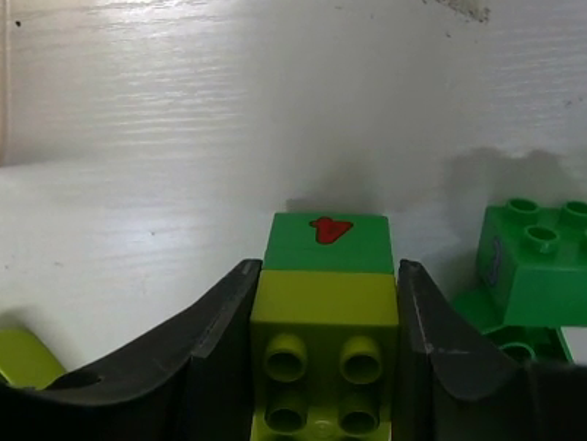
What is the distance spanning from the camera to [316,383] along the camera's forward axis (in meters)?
0.126

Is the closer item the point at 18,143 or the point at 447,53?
the point at 447,53

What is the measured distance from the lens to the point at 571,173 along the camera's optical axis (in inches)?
6.14

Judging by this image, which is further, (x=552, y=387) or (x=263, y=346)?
(x=263, y=346)

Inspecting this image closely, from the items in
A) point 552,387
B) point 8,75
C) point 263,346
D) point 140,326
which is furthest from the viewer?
point 140,326

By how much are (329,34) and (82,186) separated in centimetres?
8.2

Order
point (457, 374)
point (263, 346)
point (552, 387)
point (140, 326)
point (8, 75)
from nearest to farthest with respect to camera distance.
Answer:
point (552, 387) < point (457, 374) < point (263, 346) < point (8, 75) < point (140, 326)

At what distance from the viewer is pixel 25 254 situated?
0.181 meters

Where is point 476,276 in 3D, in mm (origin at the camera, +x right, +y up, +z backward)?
(57, -17, -174)

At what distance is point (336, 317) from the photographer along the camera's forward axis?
12.0cm

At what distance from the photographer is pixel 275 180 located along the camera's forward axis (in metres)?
0.163

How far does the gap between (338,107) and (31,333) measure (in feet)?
0.413

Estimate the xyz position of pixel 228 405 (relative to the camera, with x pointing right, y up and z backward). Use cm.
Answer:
(-1.2, -3.4, -10.7)

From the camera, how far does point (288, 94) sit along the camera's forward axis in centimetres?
15.1

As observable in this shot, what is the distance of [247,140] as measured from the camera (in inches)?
6.24

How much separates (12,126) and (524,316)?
0.478ft

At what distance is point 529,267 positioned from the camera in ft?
0.447

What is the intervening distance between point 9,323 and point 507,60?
0.173 metres

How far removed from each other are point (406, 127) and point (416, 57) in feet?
0.062

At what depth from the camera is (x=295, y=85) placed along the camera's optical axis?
150mm

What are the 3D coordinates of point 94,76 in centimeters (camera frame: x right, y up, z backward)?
(-5.2, 3.8, -15.3)

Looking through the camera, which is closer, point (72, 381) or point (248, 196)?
point (72, 381)

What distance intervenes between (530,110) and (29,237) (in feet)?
0.490
